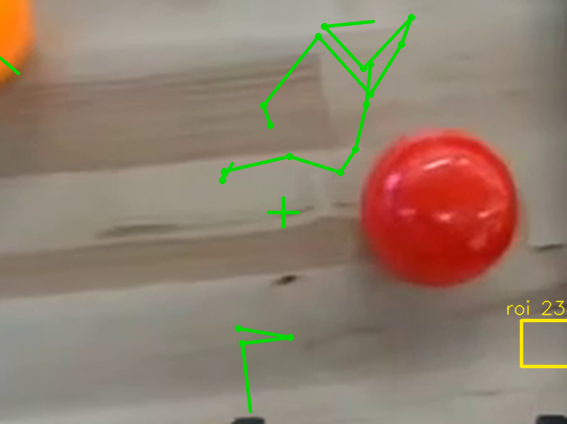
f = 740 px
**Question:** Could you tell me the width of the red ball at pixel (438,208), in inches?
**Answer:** 2.1 inches

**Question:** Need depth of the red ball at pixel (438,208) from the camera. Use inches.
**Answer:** 9.7 inches

